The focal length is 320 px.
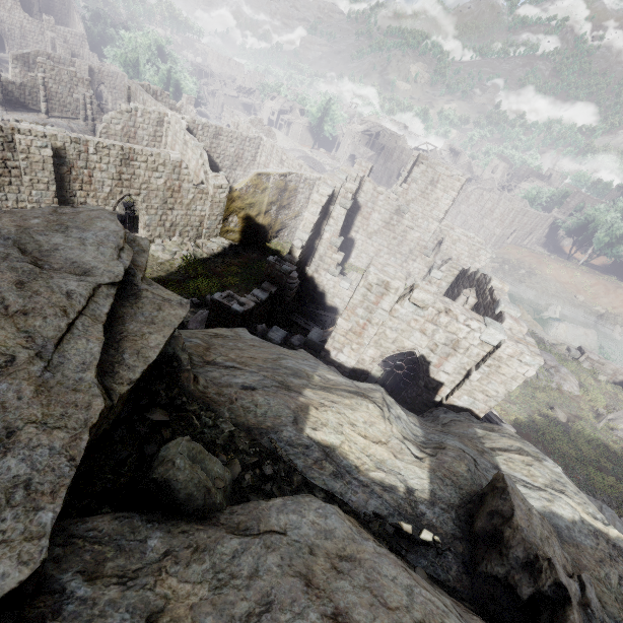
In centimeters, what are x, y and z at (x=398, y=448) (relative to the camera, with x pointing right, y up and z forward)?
(155, -245, 578)

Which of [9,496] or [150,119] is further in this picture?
[150,119]

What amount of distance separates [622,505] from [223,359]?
21.2m

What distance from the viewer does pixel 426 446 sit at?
20.6 ft

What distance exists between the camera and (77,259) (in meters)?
4.32

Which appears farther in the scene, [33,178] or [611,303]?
[611,303]

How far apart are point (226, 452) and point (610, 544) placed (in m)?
6.94

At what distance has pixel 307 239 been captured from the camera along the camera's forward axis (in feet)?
60.2

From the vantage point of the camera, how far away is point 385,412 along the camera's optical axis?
638 centimetres

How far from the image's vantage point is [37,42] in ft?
178

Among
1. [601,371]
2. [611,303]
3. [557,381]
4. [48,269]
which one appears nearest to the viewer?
[48,269]

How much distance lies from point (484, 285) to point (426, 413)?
754 cm

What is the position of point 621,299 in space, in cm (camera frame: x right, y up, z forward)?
(4661, 176, 4903)

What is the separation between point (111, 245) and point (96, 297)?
1.22 meters

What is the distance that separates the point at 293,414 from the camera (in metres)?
5.39

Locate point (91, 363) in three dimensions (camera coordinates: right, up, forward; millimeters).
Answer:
(-2170, -515, 3193)

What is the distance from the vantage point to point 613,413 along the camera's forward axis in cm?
2210

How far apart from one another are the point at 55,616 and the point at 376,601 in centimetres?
239

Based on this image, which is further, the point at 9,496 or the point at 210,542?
the point at 210,542

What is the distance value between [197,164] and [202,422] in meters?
24.7

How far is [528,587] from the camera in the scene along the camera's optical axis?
3949mm

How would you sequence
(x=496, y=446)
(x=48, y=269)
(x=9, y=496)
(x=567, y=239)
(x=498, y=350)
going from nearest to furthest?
1. (x=9, y=496)
2. (x=48, y=269)
3. (x=496, y=446)
4. (x=498, y=350)
5. (x=567, y=239)

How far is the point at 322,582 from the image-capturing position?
111 inches
